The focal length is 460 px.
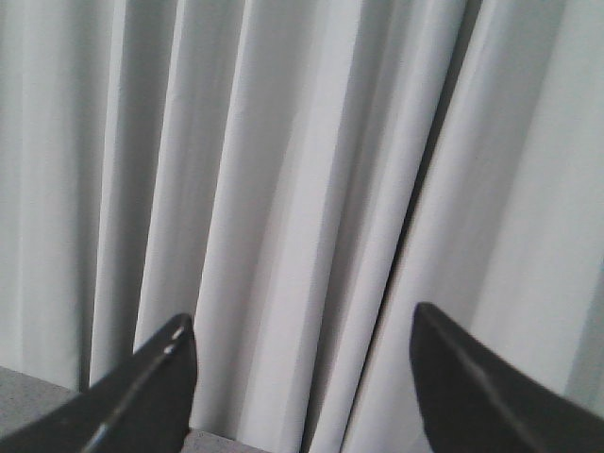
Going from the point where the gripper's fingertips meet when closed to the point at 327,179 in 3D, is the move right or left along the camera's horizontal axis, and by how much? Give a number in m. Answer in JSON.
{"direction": "right", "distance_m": 0.032}

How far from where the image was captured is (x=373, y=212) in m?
0.588

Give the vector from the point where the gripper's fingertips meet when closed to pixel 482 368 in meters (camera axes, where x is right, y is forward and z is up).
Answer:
(0.030, -0.033, 0.005)

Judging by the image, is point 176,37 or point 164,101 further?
point 164,101

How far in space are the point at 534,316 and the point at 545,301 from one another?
2.3cm

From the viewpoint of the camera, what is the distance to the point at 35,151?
65.9 centimetres

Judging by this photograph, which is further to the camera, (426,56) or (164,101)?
(164,101)

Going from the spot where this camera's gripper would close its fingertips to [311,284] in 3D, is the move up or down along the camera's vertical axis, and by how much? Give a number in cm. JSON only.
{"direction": "down", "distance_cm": 5.6}

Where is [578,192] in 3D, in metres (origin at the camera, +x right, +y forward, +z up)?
(0.319, 0.536, 0.027)

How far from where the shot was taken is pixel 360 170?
0.598 metres

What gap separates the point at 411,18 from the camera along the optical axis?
0.560 meters

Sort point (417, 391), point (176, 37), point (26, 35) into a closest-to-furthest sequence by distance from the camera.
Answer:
point (417, 391) → point (176, 37) → point (26, 35)

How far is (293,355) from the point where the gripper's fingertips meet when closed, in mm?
518

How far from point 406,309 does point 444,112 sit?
0.814 feet

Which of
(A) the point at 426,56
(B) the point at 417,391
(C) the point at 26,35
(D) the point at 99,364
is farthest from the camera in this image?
(D) the point at 99,364

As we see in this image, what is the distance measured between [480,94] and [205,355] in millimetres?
494

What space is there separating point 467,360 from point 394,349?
0.533m

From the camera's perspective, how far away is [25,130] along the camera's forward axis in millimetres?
655

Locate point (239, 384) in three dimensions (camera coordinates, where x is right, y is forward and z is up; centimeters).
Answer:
(-8.9, 69.0, -25.0)

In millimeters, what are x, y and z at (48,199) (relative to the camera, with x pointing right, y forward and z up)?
(-358, 670, 23)

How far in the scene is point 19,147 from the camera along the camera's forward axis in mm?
688

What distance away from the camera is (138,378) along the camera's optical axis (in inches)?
3.12

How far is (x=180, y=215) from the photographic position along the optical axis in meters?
0.669

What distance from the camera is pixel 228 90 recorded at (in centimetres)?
62.3

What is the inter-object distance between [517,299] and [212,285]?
393 mm

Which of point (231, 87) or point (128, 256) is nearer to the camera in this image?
point (231, 87)

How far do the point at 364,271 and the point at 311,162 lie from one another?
15.3 centimetres
